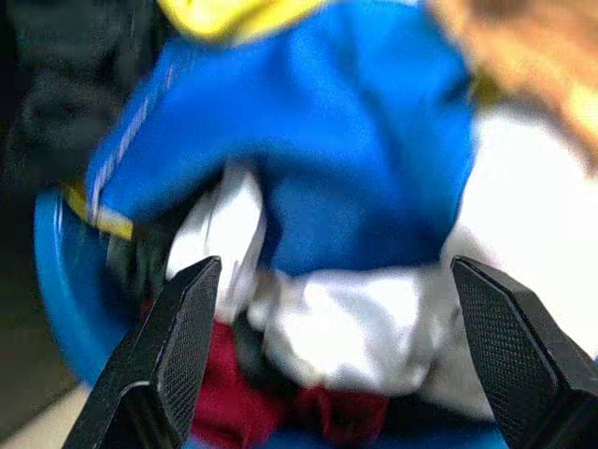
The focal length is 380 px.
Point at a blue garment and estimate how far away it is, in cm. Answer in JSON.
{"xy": [346, 107], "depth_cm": 13.0}
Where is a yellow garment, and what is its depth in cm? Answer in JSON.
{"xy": [222, 21], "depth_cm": 16.1}
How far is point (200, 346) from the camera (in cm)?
9.3
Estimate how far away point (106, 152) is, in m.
0.15
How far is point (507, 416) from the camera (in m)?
0.08
